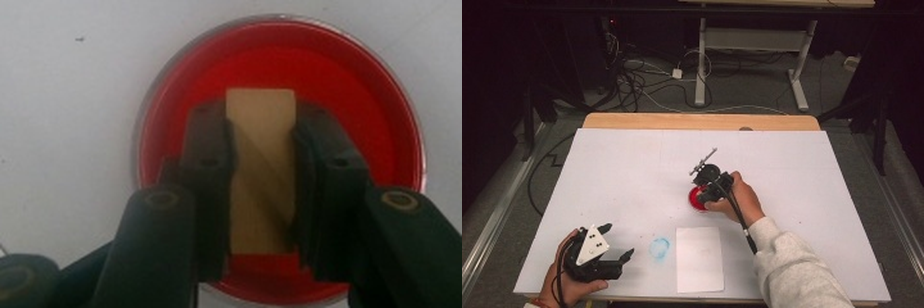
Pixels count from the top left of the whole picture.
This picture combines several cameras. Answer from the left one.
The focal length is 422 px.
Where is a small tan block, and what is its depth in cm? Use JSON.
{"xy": [259, 169], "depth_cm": 9.3}
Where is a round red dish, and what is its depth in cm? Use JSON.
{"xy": [364, 95], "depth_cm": 11.7}
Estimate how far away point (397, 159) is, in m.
0.12
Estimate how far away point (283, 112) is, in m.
0.09
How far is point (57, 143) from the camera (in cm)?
12.6
